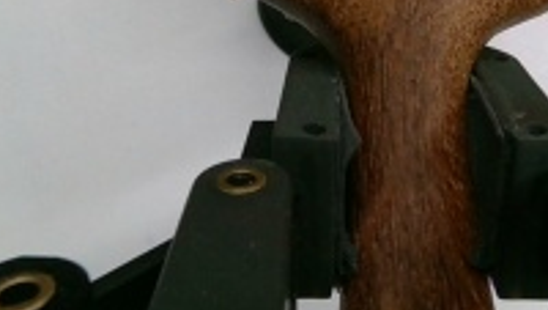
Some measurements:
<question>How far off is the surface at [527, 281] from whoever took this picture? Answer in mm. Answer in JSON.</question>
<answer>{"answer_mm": 81}</answer>
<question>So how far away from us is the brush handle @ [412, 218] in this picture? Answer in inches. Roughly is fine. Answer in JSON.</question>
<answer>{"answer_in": 3}</answer>
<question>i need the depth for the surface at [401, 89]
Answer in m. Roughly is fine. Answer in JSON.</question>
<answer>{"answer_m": 0.09}</answer>
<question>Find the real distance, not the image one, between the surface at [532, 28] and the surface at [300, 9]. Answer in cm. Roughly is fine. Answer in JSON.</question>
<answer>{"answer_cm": 28}</answer>
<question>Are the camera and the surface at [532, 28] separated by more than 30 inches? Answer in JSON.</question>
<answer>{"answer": false}</answer>
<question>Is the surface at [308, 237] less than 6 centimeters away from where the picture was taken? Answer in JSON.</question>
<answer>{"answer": false}</answer>
